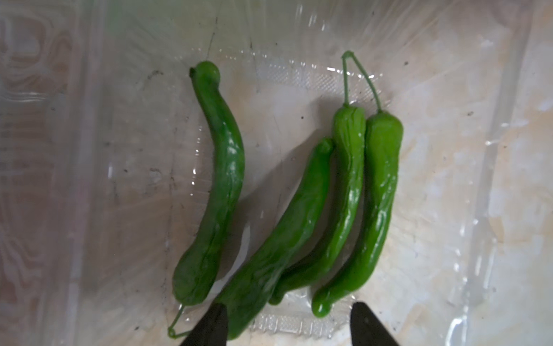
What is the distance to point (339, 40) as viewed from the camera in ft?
0.412

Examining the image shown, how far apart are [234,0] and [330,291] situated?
14.7 cm

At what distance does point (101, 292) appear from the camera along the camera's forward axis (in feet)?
0.426

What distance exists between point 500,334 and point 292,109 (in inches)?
7.01

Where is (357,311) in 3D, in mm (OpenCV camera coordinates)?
(29, 47, 83)

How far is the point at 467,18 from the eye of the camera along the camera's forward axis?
126mm

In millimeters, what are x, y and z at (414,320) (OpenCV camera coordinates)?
(82, 81, 134)

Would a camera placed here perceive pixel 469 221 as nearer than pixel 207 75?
No

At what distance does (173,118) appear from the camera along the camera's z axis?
0.125 m

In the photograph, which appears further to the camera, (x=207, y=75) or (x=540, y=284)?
(x=540, y=284)

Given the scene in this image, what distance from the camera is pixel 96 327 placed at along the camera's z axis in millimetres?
131

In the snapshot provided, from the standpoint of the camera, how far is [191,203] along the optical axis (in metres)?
0.128

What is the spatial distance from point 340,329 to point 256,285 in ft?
0.213

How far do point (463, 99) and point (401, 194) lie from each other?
5.9 cm

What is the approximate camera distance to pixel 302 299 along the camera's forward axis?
132 mm

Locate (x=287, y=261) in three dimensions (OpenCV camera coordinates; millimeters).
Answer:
(5, 39, 111)

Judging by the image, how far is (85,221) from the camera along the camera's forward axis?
12.7 centimetres

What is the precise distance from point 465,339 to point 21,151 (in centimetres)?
26.4

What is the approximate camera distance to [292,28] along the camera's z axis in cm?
12.5

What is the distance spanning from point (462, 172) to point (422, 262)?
53 millimetres
